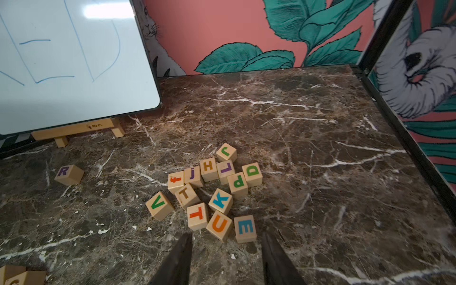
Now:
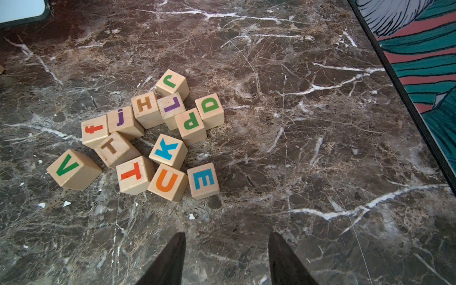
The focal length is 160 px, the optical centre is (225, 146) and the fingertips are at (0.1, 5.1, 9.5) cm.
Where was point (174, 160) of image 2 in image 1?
[225, 209]
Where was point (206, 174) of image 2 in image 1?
[248, 223]
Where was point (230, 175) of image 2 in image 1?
[265, 227]
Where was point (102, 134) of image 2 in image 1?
[180, 184]
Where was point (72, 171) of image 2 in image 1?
[160, 207]
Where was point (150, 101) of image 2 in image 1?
[212, 164]
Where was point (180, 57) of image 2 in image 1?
[232, 131]
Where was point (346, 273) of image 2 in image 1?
out of view
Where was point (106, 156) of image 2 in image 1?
[181, 200]
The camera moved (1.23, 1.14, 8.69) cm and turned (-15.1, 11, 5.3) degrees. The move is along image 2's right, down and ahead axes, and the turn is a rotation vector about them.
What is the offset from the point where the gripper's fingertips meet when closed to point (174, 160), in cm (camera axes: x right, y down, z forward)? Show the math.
In image 1: (225, 209)
Lens distortion: small
With the camera's turn undone = (225, 209) rotated by (15.1, -11, -5.3) degrees = (198, 166)
Disparity in x = 198 - 174 = 24 px
Pixels from centre = 198 - 225 = -27 px
Depth = (focal length × move right - pixels from centre × move ahead) / disparity = (160 × 1.23 - (-27) × 8.69) / 24 = (196.8 - (-234.63)) / 24 = 431.43 / 24 = 18.0 cm
Right of the camera = (x - centre x) × depth / focal length = (174 - 225) × 18.0 / 160 = -5.7 cm
Down from the camera = (y - centre y) × depth / focal length = (160 - 146) × 18.0 / 160 = 1.6 cm
Offset = (right, down, depth) - fingertips = (-5.7, 1.6, 18.0) - (0.1, 5.1, 9.5) = (-5.8, -3.5, 8.5) cm
Between the fingers? no
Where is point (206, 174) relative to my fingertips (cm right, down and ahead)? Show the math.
In image 1: (248, 223)
Lens distortion: small, but non-square pixels can throw off triangulation
Depth by eye ≈ 17.2 cm
Right of the camera ≈ -2.1 cm
Down from the camera ≈ 2.8 cm
Offset = (right, down, depth) - fingertips = (-2.1, 2.8, 17.2) - (0.1, 5.1, 9.5) = (-2.2, -2.3, 7.7) cm
Between the fingers? no
